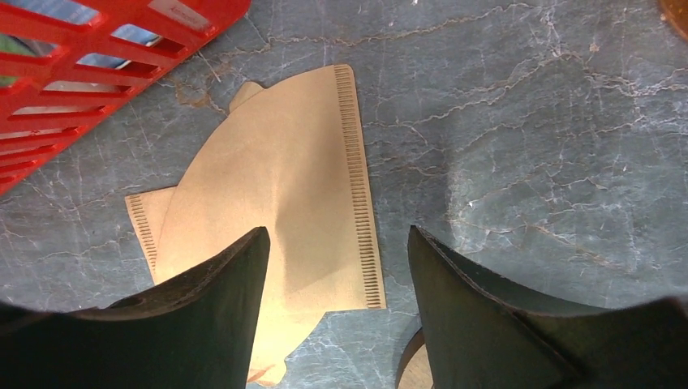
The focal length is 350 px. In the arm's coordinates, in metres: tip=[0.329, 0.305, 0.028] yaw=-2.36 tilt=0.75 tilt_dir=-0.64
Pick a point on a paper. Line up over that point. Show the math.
Paper: pixel (276, 176)
Where the gripper would land: (342, 228)
Error right in the picture ≈ -0.030 m
Error up in the picture ≈ 0.025 m
Picture right, in the arm's axes = (cos(yaw), sin(yaw)) = (cos(-2.36), sin(-2.36)) = (-0.710, -0.704)
Picture up, in the arm's axes = (-sin(yaw), cos(yaw)) = (0.704, -0.710)
Move = error right * picture right + error up * picture up = -0.030 * (-0.710, -0.704) + 0.025 * (0.704, -0.710) = (0.039, 0.003) m
Goal = tip + move = (0.329, 0.305) + (0.039, 0.003) = (0.368, 0.308) m
Length of the move = sqrt(0.039^2 + 0.003^2) = 0.039 m
Lined up before moving (within 0.02 m)? 0.039 >= 0.02, so no
